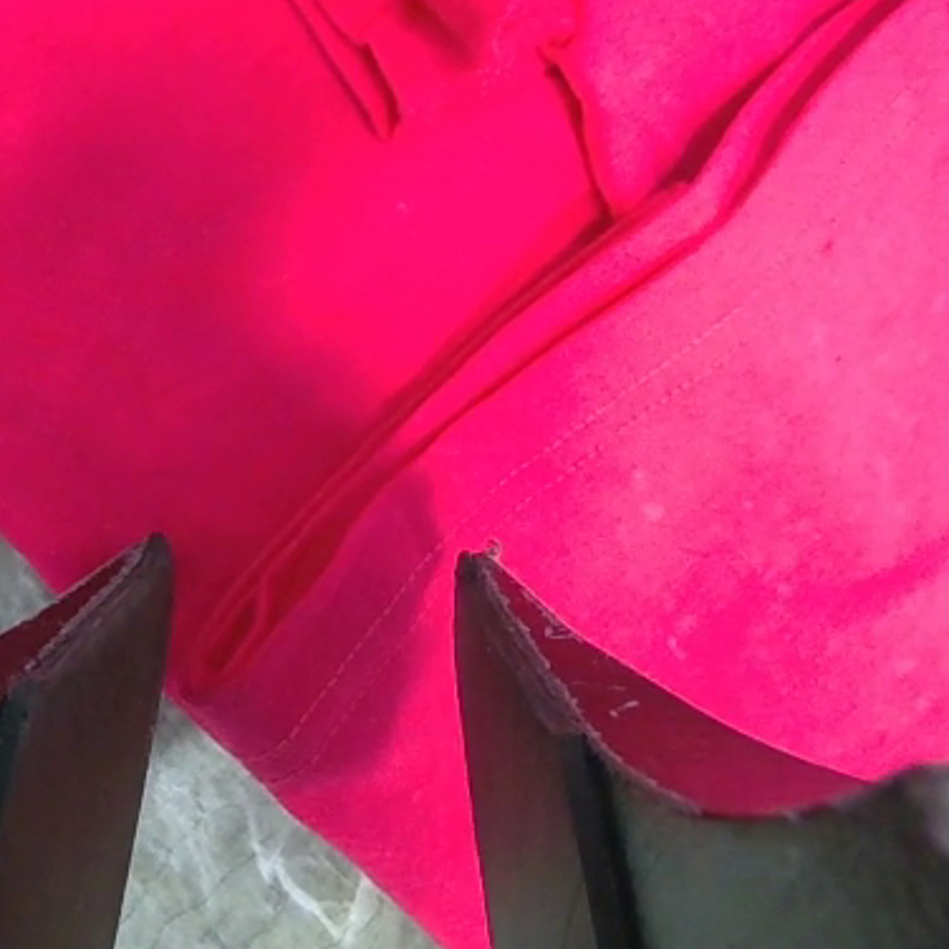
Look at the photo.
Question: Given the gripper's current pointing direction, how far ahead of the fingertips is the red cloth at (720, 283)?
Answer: 5.2 cm

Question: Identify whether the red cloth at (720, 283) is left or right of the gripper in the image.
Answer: right

